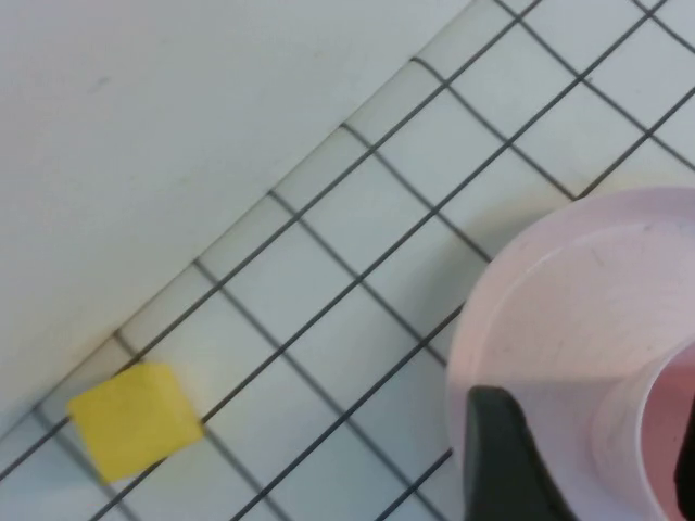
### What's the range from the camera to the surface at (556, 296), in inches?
Roughly 12.2 inches.

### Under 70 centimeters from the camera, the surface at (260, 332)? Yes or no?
Yes

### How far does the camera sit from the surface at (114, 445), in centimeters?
Roughly 29.9 centimeters from the viewpoint.

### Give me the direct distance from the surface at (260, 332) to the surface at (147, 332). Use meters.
Around 0.058 meters.

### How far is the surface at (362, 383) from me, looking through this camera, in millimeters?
Approximately 332 millimeters.

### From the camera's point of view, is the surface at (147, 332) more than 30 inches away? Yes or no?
No

